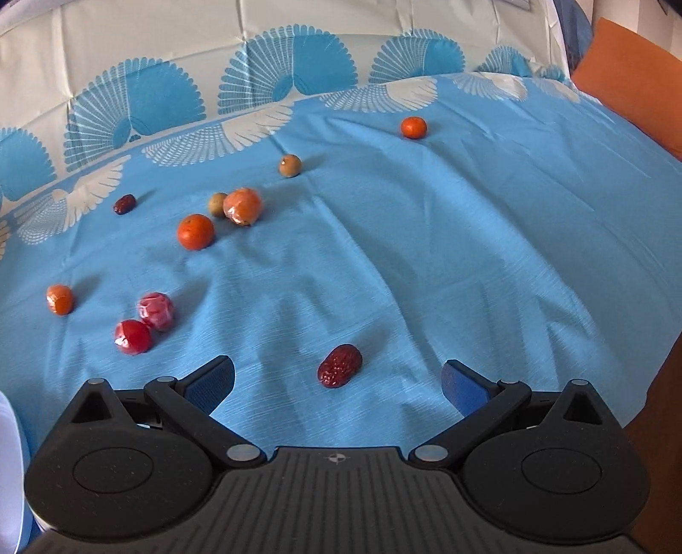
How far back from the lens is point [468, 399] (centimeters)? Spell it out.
eleven centimetres
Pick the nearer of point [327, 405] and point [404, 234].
point [327, 405]
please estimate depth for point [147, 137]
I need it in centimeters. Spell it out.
forty-four centimetres
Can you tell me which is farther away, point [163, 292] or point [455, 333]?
point [163, 292]
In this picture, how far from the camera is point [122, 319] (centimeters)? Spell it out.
twenty-four centimetres
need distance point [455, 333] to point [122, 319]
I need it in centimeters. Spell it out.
twenty-eight centimetres
